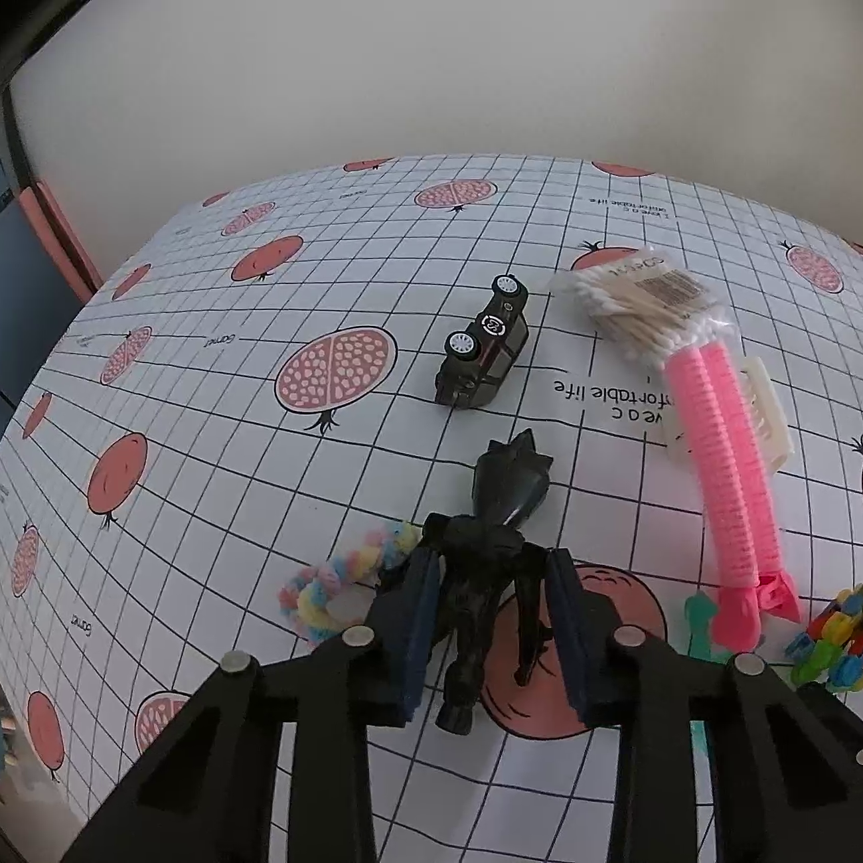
how wide would u say the black toy car seen at <480, 352> is
The real-world width of the black toy car seen at <480, 352> is close to 1.0 inches.
How far away does the black toy car seen at <480, 352> sit from the point where this was shot?
The camera's distance to the black toy car seen at <480, 352> comes out to 6.4 inches.
